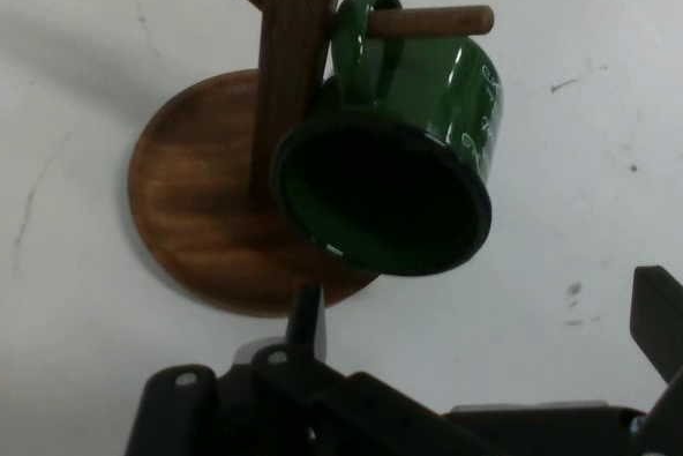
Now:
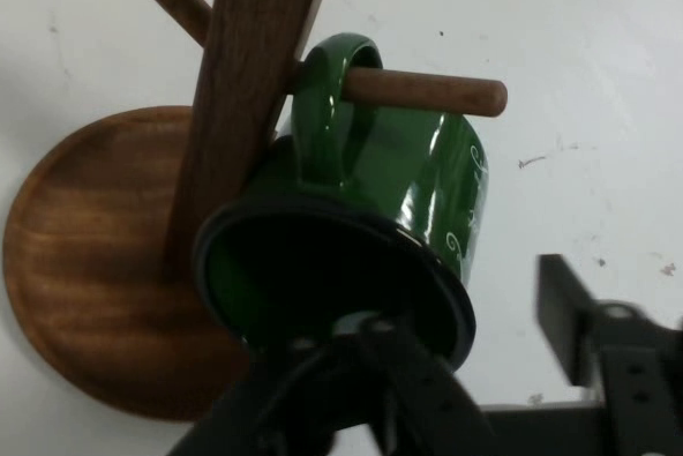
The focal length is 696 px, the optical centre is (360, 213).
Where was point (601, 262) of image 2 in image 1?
[633, 168]
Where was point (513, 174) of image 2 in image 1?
[547, 98]
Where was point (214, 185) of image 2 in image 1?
[282, 123]
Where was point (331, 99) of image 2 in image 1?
[360, 38]
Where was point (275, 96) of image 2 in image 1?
[318, 42]
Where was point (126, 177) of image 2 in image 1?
[214, 131]
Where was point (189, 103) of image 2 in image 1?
[257, 67]
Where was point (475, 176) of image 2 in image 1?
[488, 90]
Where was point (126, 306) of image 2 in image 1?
[226, 231]
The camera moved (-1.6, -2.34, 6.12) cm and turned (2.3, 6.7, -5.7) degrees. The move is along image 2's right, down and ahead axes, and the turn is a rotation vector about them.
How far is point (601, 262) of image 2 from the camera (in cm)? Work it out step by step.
Same point in image 1: (633, 168)
Lens distortion: small
Corrected for the turn = (633, 168) rotated by (-2.3, -6.7, 5.7) degrees = (544, 219)
Disparity in x = 544 - 601 = -57 px
Pixels from centre = 544 - 360 = 184 px
Depth = (focal length * move right - pixels from centre * move ahead) / disparity = (696 * (-1.6) - 184 * 6.12) / (-57) = (-1113.6 - 1126.08) / (-57) = -2239.68 / (-57) = 39.3 cm
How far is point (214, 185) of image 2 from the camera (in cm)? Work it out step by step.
Same point in image 1: (282, 123)
Lens distortion: small
Corrected for the turn = (282, 123) rotated by (-2.3, -6.7, 5.7) degrees = (207, 138)
Disparity in y = 138 - 185 = -47 px
Pixels from centre = 138 - 213 = -75 px
Depth = (focal length * move down - pixels from centre * move ahead) / disparity = (696 * (-2.34) - (-75) * 6.12) / (-47) = (-1628.64 - (-459)) / (-47) = -1169.64 / (-47) = 24.9 cm
